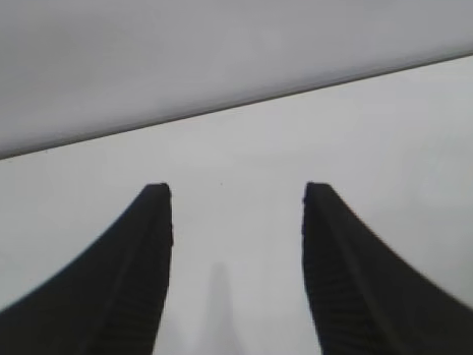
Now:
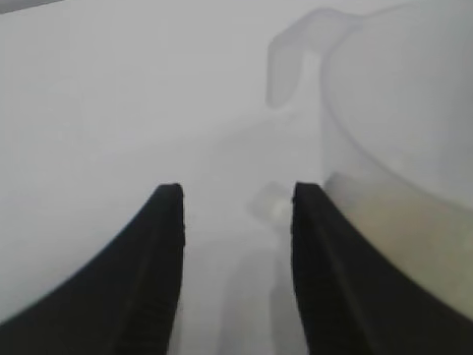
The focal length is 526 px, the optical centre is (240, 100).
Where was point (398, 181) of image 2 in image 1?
out of view
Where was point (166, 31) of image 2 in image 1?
hidden
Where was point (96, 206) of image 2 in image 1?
out of view
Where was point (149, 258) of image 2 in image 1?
on the gripper
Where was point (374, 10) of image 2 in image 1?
hidden
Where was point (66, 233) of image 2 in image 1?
out of view
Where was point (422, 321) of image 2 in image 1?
on the gripper
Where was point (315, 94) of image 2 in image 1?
out of view
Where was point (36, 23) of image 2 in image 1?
out of view
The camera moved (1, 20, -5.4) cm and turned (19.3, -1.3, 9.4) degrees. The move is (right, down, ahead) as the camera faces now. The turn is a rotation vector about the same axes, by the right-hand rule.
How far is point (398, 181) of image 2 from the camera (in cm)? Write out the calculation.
Same point in image 1: out of view, so can't triangulate
Depth by eye ≈ 19.2 cm
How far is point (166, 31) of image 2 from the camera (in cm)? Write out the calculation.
Same point in image 1: hidden, so can't triangulate
Depth by eye ≈ 28.1 cm
